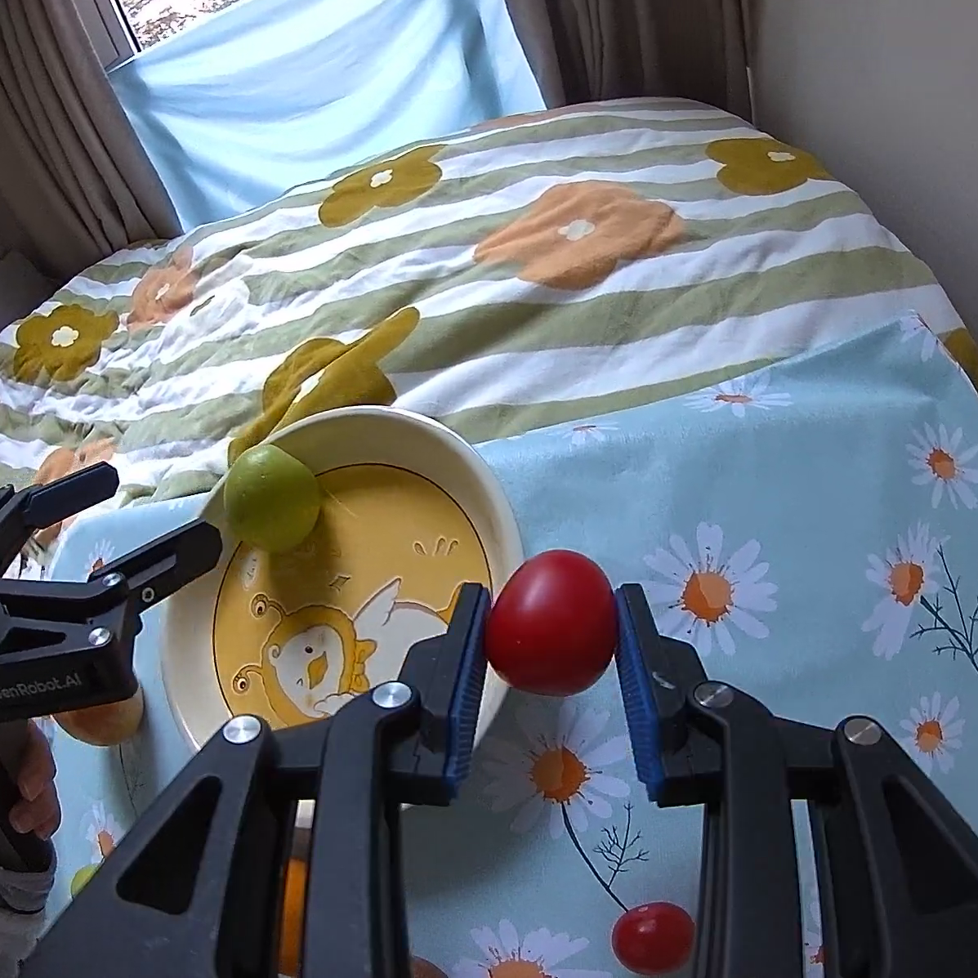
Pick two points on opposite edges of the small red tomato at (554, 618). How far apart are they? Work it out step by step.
True span ≈ 3.3 cm
Edges: (536, 693), (571, 551)
Span in pixels = √((571 - 536)² + (693 - 551)²) = 146 px
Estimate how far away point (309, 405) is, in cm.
53.4
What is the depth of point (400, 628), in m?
0.21
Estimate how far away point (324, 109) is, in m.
0.99
